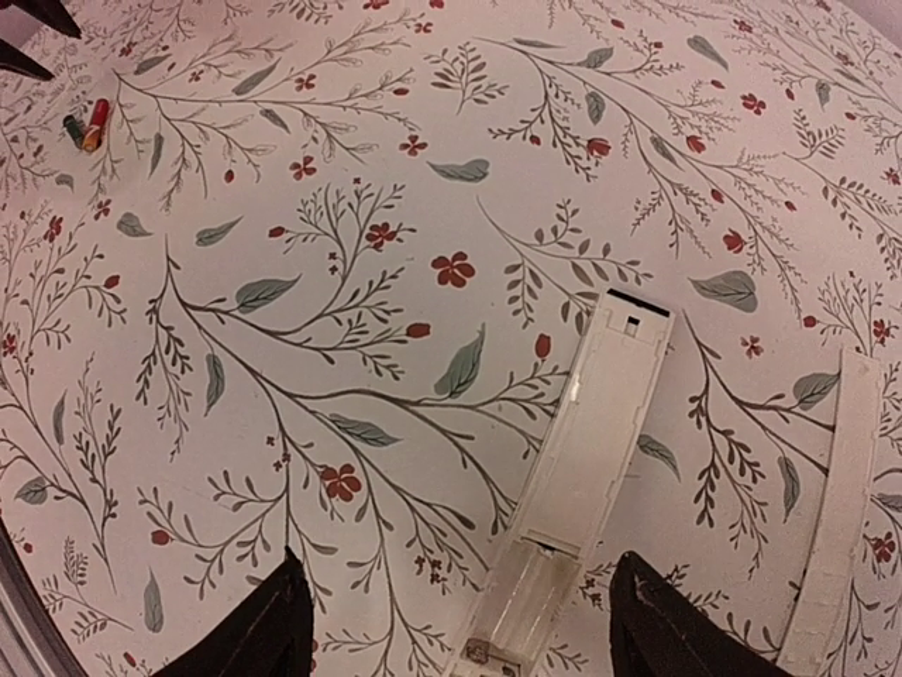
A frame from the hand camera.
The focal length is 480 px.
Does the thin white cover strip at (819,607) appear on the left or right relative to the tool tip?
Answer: Right
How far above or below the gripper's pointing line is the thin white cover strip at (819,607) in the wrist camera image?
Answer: Down by 8.1 cm
